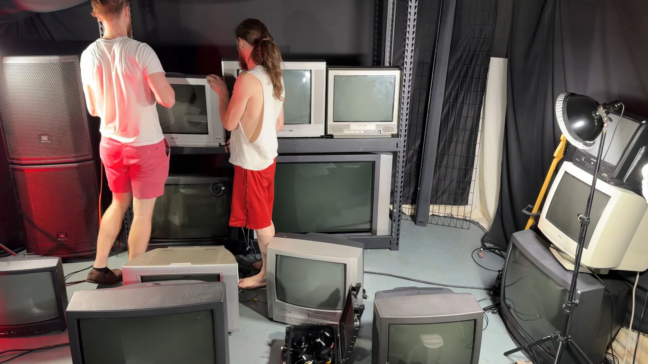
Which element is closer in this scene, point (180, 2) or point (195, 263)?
point (195, 263)

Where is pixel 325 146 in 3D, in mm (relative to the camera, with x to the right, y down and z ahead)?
(10, -235, 3102)

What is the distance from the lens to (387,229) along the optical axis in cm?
336

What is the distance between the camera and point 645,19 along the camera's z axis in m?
2.25

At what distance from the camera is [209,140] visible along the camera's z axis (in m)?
2.99

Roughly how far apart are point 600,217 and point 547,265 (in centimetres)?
33

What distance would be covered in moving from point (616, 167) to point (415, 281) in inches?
52.8

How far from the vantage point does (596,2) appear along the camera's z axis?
259 centimetres

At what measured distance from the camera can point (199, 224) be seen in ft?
10.3

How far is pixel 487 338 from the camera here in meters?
2.52

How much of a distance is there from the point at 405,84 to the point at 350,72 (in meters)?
0.39

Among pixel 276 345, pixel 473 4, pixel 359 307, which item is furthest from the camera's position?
pixel 473 4

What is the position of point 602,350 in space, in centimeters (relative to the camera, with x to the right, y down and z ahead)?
(132, 80, 221)

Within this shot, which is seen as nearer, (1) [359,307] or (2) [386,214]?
(1) [359,307]

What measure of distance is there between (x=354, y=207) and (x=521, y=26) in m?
1.71

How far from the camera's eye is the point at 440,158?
150 inches

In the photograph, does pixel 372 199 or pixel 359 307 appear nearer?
pixel 359 307

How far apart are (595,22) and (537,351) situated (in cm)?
181

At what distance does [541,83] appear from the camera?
3.14m

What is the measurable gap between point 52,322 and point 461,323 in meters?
2.00

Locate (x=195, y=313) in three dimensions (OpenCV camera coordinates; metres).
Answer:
(-0.51, 0.52, 1.84)

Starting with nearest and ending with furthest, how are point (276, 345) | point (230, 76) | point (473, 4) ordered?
1. point (276, 345)
2. point (230, 76)
3. point (473, 4)

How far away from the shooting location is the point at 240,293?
2.83 metres
